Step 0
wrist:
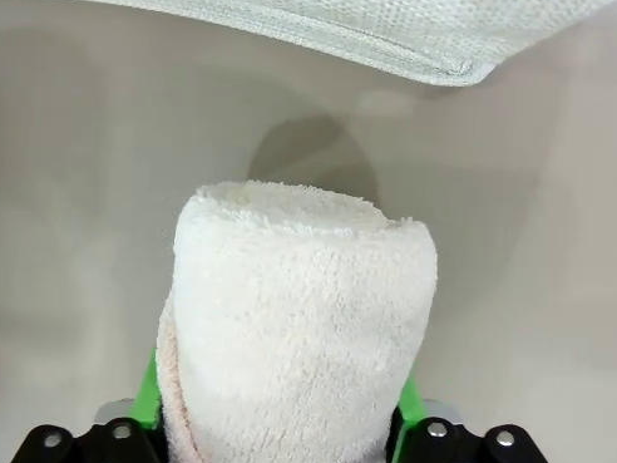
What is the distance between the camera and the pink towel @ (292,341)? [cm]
The pink towel @ (292,341) sits 9.0 cm from the camera.
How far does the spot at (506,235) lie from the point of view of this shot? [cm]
The scene depth at the spot at (506,235) is 15.9 cm.
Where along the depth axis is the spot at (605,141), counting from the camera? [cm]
The spot at (605,141) appears at a camera distance of 14.7 cm.
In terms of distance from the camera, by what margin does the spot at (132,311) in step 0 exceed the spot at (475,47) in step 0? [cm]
The range offset of the spot at (132,311) in step 0 beyond the spot at (475,47) in step 0 is 6.8 cm.
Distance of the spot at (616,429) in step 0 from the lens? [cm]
The depth of the spot at (616,429) in step 0 is 18.5 cm.
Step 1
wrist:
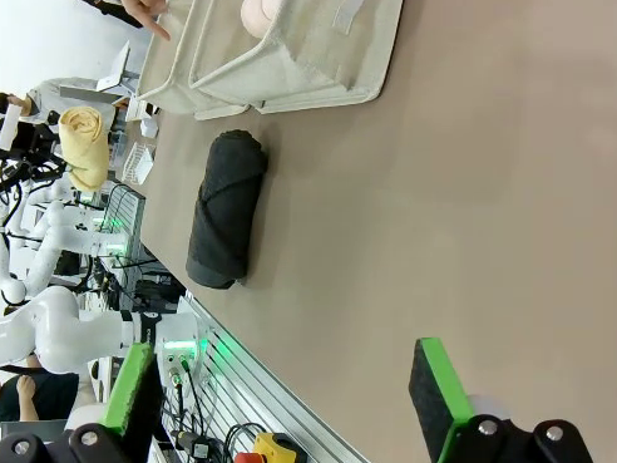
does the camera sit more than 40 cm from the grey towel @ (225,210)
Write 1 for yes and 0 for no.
1
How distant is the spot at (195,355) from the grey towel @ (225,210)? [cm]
The direct distance between the grey towel @ (225,210) and the spot at (195,355) works out to 58.7 cm.
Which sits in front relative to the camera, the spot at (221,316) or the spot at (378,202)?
Of the spot at (221,316) and the spot at (378,202), the lower depth value goes to the spot at (378,202).
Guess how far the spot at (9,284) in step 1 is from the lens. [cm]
The spot at (9,284) in step 1 lies at roughly 172.4 cm from the camera.
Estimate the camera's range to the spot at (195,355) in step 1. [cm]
From where the picture was taken, the spot at (195,355) in step 1 is about 103.7 cm away.
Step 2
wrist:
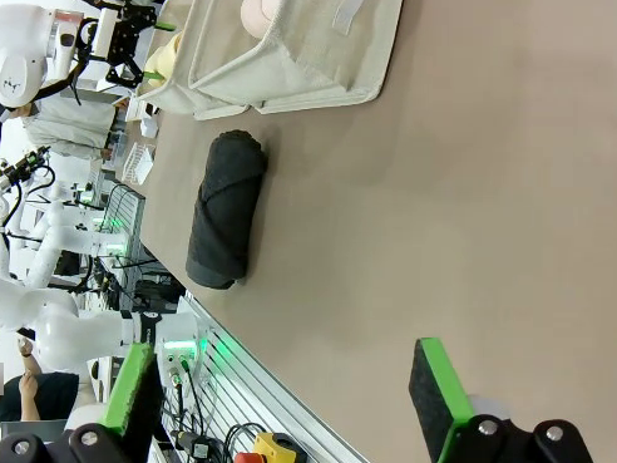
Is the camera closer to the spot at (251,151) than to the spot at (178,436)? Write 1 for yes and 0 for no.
1
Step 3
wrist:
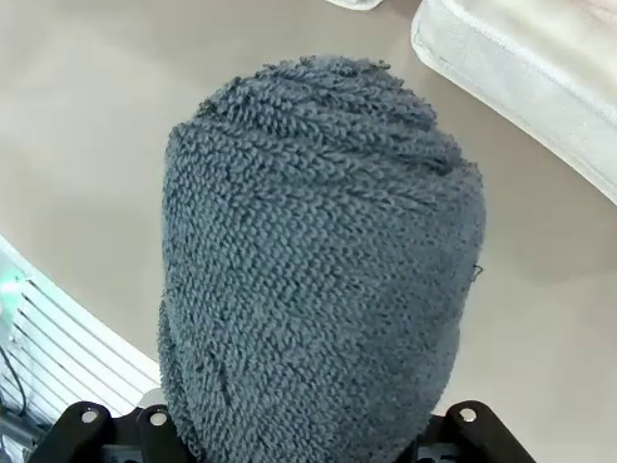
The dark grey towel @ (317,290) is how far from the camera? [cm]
From the viewpoint of this photo, the dark grey towel @ (317,290) is 7.5 cm away.
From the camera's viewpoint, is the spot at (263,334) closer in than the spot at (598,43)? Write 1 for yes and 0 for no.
1
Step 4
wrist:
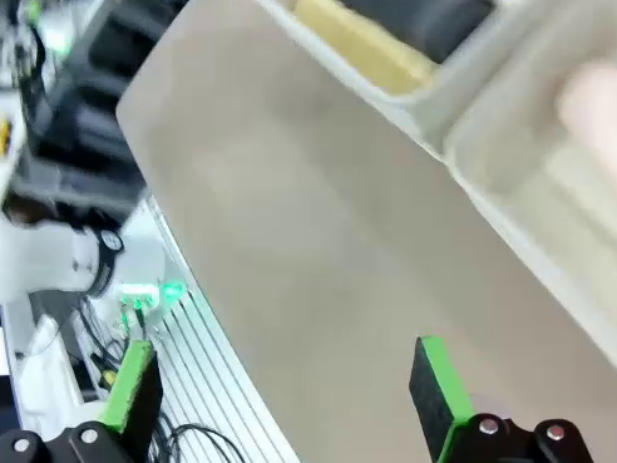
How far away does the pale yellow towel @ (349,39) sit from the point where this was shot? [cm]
The pale yellow towel @ (349,39) is at a depth of 42.2 cm.
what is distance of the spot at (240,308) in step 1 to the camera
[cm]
In camera coordinates, the spot at (240,308) in step 1 has a depth of 61.5 cm.
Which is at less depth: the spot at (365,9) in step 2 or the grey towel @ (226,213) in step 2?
Out of the spot at (365,9) in step 2 and the grey towel @ (226,213) in step 2, closest to the camera is the spot at (365,9) in step 2.
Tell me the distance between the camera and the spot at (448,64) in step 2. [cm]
From the look of it, the spot at (448,64) in step 2 is 36.5 cm from the camera.
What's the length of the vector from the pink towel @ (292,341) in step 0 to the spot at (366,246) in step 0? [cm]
The pink towel @ (292,341) in step 0 and the spot at (366,246) in step 0 sit about 2.4 cm from each other.
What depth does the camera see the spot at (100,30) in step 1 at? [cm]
The spot at (100,30) in step 1 lies at roughly 436.3 cm from the camera.
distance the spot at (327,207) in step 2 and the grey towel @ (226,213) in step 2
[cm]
A straight line from the spot at (327,207) in step 2 to the grey towel @ (226,213) in step 2 would be 15.7 cm long.
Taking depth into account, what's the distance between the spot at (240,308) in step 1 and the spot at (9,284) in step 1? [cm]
Measured in 3D, the distance from the spot at (240,308) in step 1 to the spot at (9,284) in step 1 is 167.3 cm.
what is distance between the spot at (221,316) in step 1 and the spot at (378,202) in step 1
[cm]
The distance from the spot at (221,316) in step 1 to the spot at (378,202) in step 1 is 34.8 cm.
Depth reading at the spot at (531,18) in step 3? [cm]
Along the camera's viewing axis, the spot at (531,18) in step 3 is 26.4 cm out.
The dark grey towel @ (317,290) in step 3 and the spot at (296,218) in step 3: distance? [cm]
The distance separating the dark grey towel @ (317,290) in step 3 and the spot at (296,218) in step 3 is roughly 1.2 cm.
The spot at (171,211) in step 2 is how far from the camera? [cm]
The depth of the spot at (171,211) in step 2 is 94.5 cm.
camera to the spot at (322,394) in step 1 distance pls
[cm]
The distance from the camera to the spot at (322,394) in step 1 is 43.9 cm.
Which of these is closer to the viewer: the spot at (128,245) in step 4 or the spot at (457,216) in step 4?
Of the spot at (457,216) in step 4 and the spot at (128,245) in step 4, the one nearer the lens is the spot at (457,216) in step 4.
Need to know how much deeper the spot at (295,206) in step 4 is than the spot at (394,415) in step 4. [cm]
The extra depth of the spot at (295,206) in step 4 over the spot at (394,415) in step 4 is 10.8 cm.
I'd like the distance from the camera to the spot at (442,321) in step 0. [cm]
From the look of it, the spot at (442,321) in step 0 is 17.0 cm from the camera.
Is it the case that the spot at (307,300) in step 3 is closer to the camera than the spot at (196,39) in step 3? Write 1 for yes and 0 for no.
1
